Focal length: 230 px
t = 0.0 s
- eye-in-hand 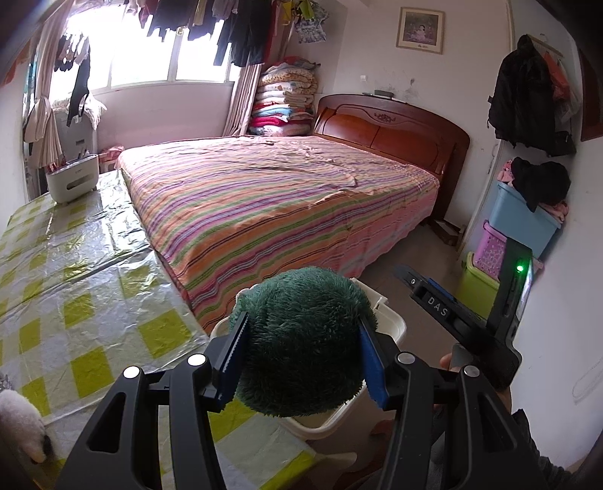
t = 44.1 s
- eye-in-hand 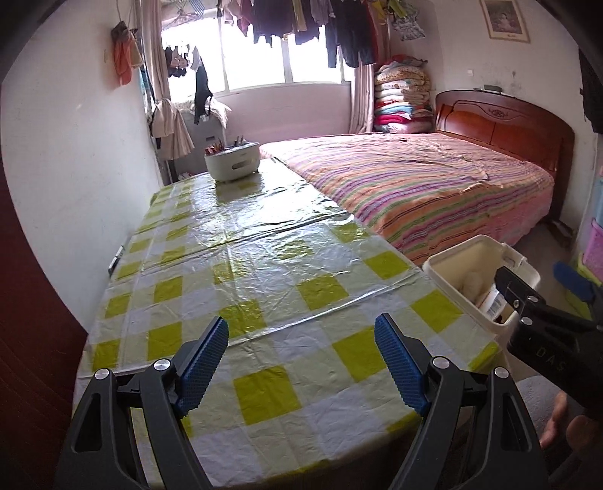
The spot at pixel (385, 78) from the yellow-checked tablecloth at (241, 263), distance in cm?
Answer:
approx 302cm
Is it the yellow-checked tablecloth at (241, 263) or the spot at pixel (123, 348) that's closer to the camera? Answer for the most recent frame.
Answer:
Should be the spot at pixel (123, 348).
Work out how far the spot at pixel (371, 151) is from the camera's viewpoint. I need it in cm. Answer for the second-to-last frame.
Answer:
Maybe 201cm.
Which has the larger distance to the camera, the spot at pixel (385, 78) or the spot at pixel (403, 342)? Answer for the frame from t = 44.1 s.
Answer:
The spot at pixel (385, 78) is more distant.
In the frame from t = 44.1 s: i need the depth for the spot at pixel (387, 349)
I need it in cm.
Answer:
Approximately 10cm.
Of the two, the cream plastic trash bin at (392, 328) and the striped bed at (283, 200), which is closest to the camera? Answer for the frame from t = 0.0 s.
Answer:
The cream plastic trash bin sits closer.
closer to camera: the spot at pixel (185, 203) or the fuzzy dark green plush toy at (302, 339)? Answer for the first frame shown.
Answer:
The fuzzy dark green plush toy at (302, 339) is nearer the lens.
